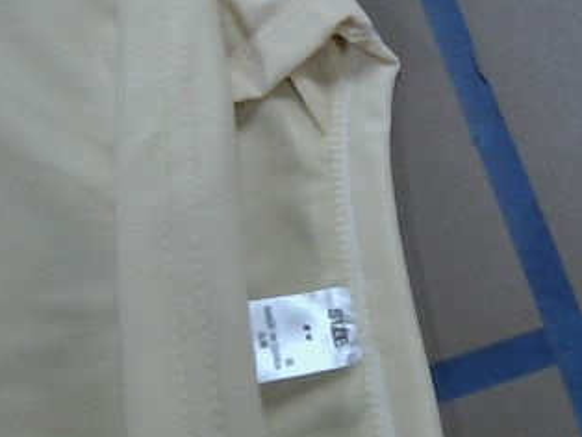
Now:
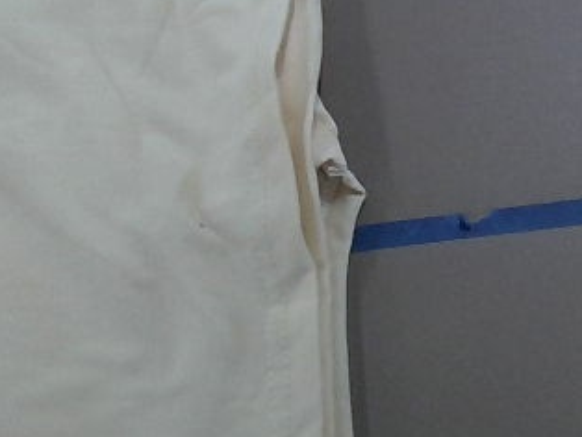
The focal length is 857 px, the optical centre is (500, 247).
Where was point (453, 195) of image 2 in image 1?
out of view
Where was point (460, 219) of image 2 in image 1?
out of view
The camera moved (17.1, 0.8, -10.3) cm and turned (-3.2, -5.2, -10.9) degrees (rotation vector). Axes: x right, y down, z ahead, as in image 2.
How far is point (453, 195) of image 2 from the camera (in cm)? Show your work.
Match in image 1: out of view, so can't triangulate
Estimated depth: about 31.0 cm
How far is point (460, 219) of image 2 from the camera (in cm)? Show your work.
Match in image 1: out of view, so can't triangulate
Estimated depth: about 30.6 cm
